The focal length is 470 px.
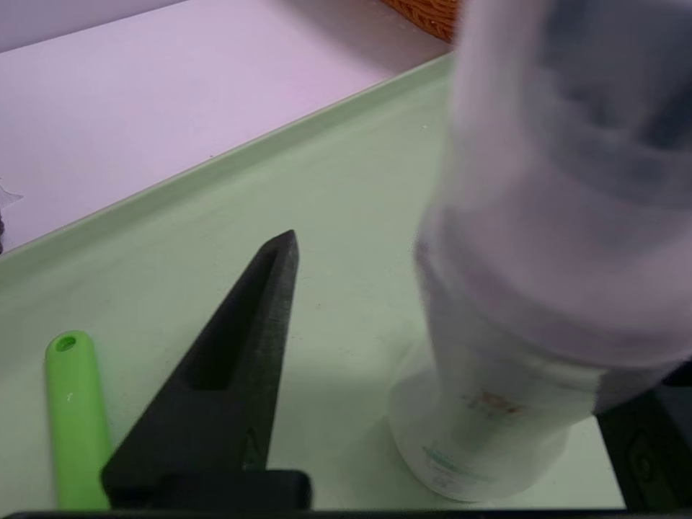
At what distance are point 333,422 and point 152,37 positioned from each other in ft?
0.865

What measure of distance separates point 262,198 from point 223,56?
12.3 cm

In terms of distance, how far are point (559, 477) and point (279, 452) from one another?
0.296 feet

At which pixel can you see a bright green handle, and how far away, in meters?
[76, 424], 0.141 meters

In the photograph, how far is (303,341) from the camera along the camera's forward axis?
0.171 m

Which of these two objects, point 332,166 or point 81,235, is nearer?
point 81,235

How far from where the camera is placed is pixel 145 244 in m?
0.196

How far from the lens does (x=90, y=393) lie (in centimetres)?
15.0

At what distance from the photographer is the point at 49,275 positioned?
0.611 ft

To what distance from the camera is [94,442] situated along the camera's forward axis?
0.140m

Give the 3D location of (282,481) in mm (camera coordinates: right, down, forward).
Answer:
(-8, 29, 62)

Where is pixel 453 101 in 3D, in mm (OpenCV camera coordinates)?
(60, -88, 255)

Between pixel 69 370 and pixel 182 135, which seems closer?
pixel 69 370

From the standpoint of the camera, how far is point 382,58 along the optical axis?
0.935 ft

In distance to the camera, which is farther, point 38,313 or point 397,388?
point 38,313

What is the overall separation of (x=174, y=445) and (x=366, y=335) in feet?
0.360

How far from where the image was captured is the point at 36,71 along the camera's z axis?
0.893 feet

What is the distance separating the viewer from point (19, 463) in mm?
148
